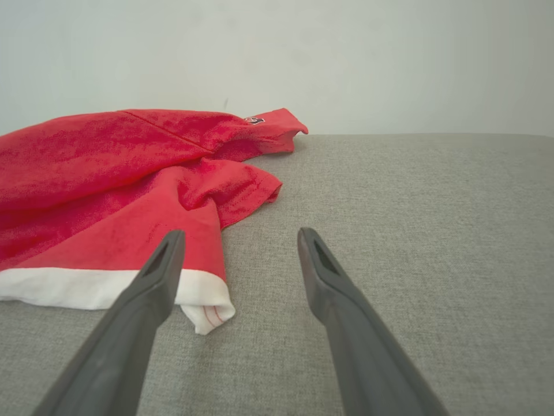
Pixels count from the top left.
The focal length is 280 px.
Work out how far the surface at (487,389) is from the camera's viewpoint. 123 mm
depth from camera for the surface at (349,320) 72 mm
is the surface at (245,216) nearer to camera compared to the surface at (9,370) nope
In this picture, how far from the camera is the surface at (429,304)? 155 mm
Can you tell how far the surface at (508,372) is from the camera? 128 mm
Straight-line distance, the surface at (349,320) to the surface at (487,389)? 103 mm
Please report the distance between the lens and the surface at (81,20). 449 mm
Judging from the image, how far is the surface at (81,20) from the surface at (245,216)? 491 mm
